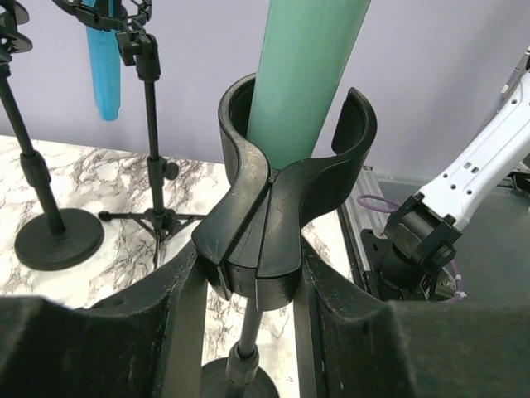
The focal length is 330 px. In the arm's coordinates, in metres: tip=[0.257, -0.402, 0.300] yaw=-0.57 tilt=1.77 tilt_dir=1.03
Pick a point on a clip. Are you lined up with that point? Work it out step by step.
Clip: at (273, 199)
Spot straight below the gripper: (253, 243)
Error right in the picture ~ 0.003 m
Error up in the picture ~ -0.012 m (measured in the arm's xy plane; from this camera angle, the point appears above the landing spot)
Picture right, in the arm's axes = (cos(yaw), sin(yaw)) = (cos(-0.57), sin(-0.57)) = (0.842, -0.540)
Picture up, in the arm's axes = (-sin(yaw), cos(yaw)) = (0.540, 0.842)
Move = error right * picture right + error up * picture up = 0.003 * (0.842, -0.540) + (-0.012) * (0.540, 0.842) = (-0.004, -0.012) m
Target = tip + move = (0.257, -0.402) + (-0.004, -0.012) = (0.253, -0.414) m
Distance to move = sqrt((-0.004)**2 + (-0.012)**2) = 0.013 m
Lined up (within 0.02 m)? 0.013 < 0.02, so yes
